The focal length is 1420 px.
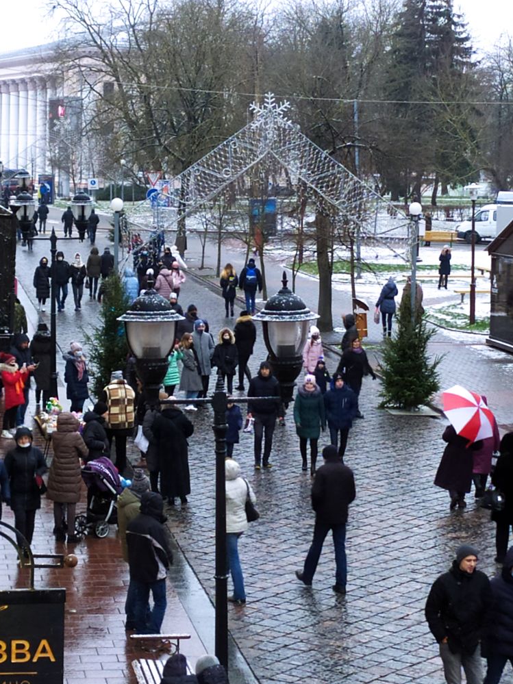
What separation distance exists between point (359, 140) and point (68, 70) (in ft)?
82.8

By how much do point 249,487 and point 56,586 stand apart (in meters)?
2.16

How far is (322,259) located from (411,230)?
489cm

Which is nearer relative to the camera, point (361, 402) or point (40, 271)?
point (361, 402)

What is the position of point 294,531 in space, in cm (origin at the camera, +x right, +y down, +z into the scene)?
(43, 215, 1611)

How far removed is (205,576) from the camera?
47.8 ft

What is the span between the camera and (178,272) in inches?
1315

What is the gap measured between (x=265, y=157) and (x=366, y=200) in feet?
10.0

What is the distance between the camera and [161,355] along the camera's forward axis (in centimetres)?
1106

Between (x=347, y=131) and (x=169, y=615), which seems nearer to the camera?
(x=169, y=615)

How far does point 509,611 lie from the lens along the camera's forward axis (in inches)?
403

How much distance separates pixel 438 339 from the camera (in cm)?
3244

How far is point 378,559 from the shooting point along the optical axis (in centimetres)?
1510

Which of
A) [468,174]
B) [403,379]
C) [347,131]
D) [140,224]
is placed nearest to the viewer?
[403,379]

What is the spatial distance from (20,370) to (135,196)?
56315mm

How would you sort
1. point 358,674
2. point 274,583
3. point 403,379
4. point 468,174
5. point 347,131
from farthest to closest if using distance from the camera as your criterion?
point 468,174 → point 347,131 → point 403,379 → point 274,583 → point 358,674

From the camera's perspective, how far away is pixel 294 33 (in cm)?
7587

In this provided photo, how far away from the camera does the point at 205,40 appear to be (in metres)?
51.7

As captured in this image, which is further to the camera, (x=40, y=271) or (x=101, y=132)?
(x=101, y=132)

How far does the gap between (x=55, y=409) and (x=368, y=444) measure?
15.3ft

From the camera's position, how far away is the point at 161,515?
12183mm

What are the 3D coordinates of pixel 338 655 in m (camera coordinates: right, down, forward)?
(0.70, 2.69, 12.18)

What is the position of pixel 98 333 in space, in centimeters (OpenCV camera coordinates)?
(-248, -13, 2222)
